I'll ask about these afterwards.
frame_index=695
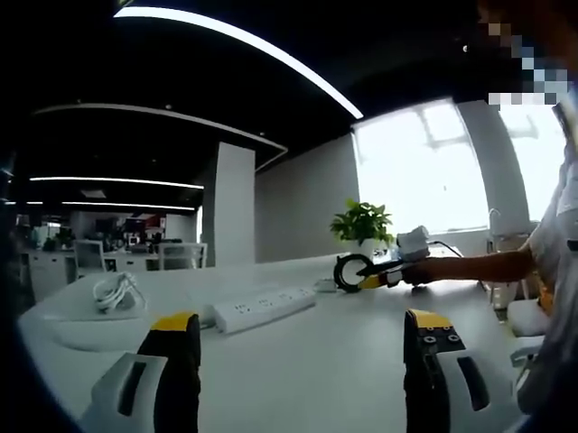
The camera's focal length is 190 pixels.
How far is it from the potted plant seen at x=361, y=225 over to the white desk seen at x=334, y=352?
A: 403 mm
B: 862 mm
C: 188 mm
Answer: B
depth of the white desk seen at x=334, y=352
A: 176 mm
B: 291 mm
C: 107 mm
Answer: A
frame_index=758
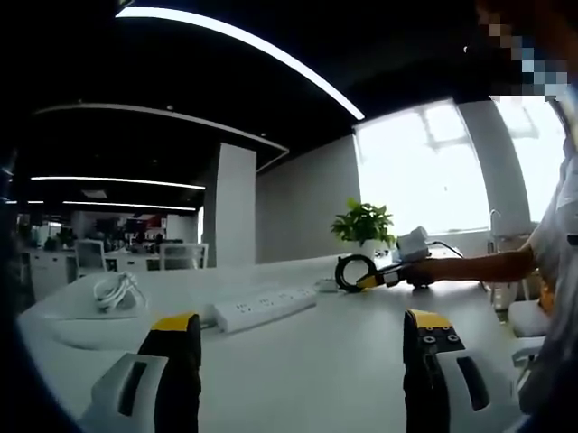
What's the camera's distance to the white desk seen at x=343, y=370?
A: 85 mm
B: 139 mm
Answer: B
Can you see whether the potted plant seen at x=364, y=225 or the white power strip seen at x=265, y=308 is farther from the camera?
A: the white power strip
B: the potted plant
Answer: B
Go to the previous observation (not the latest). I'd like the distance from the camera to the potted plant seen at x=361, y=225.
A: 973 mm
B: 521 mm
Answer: A
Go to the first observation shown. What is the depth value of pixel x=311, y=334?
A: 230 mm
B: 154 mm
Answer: A
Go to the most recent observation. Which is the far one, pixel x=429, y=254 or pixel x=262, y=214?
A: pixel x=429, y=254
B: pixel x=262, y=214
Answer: B
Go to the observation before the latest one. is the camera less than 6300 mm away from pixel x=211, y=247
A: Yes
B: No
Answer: A
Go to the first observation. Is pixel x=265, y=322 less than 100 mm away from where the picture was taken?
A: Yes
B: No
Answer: B
